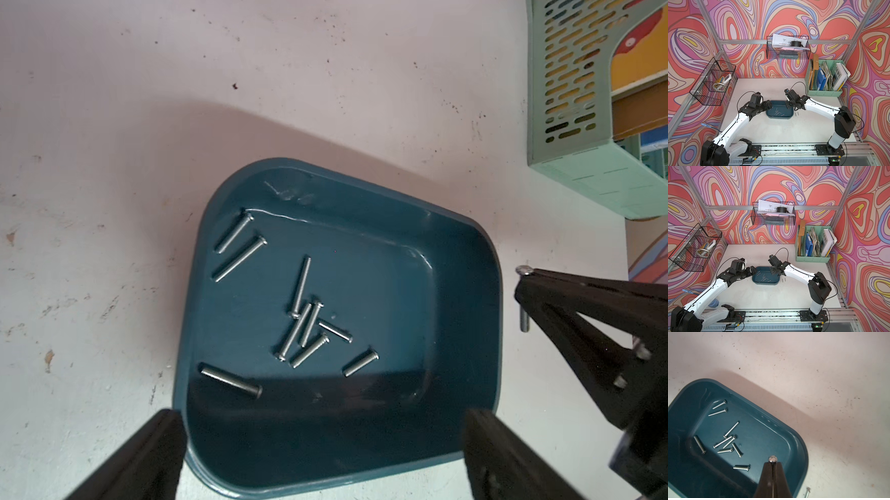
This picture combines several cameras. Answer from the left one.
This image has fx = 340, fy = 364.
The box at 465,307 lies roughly 24.2 centimeters from the fingertips.
